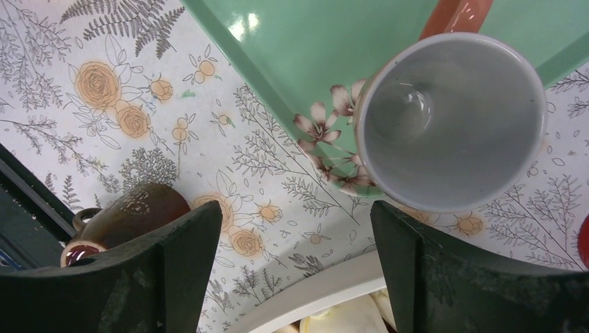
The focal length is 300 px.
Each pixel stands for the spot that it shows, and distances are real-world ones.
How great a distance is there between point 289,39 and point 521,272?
21.3 centimetres

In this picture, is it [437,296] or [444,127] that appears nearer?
[437,296]

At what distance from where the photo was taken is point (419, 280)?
3.65 inches

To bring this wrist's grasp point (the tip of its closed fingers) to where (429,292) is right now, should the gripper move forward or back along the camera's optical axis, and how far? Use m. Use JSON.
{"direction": "back", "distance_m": 0.064}

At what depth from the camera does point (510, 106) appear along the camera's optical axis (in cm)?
14.0

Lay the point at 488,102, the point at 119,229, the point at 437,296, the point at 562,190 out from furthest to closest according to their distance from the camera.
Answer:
the point at 562,190, the point at 119,229, the point at 488,102, the point at 437,296

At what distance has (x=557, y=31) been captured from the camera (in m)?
0.21

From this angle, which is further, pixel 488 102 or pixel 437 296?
pixel 488 102

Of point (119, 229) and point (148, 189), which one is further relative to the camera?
point (148, 189)

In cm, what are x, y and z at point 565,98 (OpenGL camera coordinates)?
(20.2, 5.4, -22.4)

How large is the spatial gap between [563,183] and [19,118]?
1.547ft

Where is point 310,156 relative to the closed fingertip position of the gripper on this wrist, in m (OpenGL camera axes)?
(0.011, 0.029, -0.084)

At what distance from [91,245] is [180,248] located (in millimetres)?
137

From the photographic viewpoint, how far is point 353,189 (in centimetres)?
24.2

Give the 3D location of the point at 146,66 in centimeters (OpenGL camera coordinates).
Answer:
(-12.5, 8.6, -24.7)

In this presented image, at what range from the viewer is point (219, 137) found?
257mm

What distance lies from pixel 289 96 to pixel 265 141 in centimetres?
4.3

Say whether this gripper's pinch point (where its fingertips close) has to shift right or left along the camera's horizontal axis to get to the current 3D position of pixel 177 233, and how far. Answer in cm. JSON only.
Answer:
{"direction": "left", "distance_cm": 3.9}

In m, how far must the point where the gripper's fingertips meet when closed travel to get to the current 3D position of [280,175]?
0.11

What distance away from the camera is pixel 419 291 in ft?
0.30

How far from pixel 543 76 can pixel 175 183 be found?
0.30 m

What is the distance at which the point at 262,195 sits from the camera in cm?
26.7

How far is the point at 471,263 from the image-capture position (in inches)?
2.77

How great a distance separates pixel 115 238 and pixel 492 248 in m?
0.30

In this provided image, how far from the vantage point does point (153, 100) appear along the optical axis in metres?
0.25

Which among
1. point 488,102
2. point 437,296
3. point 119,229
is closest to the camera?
point 437,296

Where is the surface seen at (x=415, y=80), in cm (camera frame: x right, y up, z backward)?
(8.4, 6.4, -21.3)
